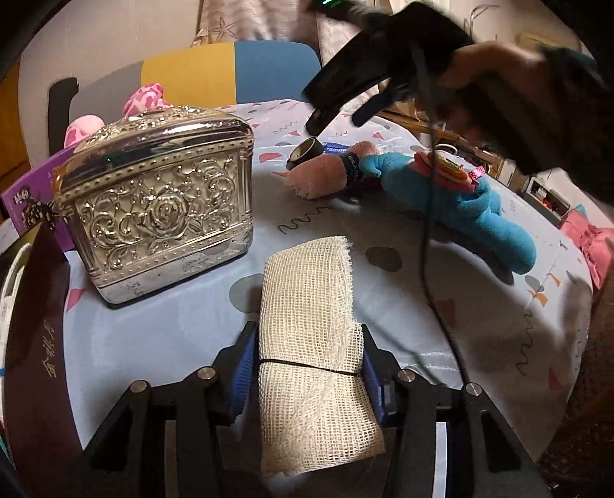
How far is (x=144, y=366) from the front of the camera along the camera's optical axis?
0.10 meters

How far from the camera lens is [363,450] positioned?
6.5 centimetres

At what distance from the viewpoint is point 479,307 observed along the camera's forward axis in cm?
14.1

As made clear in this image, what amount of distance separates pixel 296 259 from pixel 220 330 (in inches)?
2.25

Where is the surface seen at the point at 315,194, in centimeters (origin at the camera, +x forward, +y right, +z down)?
(22.6, 1.0, -7.3)

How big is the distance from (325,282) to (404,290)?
0.238 feet

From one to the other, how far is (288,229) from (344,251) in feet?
0.29

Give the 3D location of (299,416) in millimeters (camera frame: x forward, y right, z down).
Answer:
(74, -2, 54)

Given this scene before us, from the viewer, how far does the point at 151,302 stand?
0.420 ft

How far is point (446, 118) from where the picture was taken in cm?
11.6

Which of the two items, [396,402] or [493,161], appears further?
[493,161]

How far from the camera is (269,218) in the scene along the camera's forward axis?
0.21 m

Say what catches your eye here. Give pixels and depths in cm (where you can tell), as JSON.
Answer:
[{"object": "blue plush toy", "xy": [461, 207], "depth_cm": 17.7}, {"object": "ornate silver box", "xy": [161, 215], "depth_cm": 10.4}, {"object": "dark book", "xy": [35, 345]}, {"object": "pink rolled towel", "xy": [322, 176], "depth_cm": 21.9}, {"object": "cream mesh cloth roll", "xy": [307, 284]}, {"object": "purple book", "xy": [23, 192]}]

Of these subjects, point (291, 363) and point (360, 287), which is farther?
point (360, 287)

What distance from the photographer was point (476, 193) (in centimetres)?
17.2

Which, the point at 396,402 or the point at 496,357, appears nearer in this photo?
the point at 396,402

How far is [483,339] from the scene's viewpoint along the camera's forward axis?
12.0 cm

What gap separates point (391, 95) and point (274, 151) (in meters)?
0.22
